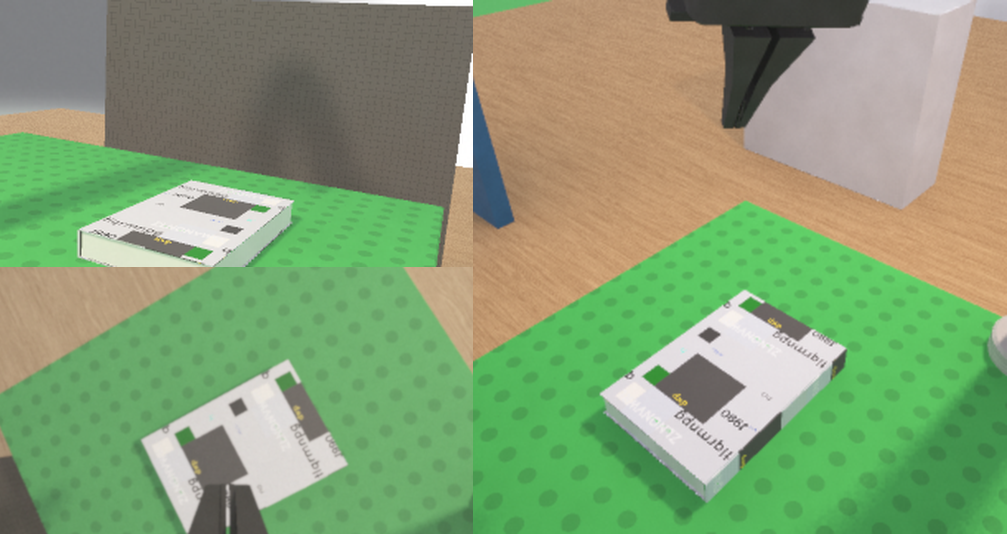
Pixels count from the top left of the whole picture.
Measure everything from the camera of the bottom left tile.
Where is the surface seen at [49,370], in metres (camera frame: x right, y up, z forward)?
(-0.239, 0.039, 0.386)

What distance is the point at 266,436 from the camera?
1.096 ft

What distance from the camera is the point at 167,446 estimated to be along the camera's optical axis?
342 mm

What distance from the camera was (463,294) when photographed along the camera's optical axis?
109.8 cm

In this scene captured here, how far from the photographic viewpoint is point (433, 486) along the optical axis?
341 millimetres

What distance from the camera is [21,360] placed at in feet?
4.013

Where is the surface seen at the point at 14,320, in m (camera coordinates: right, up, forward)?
(-0.915, 0.326, 1.236)

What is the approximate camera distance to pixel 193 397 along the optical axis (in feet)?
1.210

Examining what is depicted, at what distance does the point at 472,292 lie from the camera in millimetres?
1096

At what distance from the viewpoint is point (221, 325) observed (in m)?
0.371

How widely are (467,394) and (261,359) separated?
8.98 inches
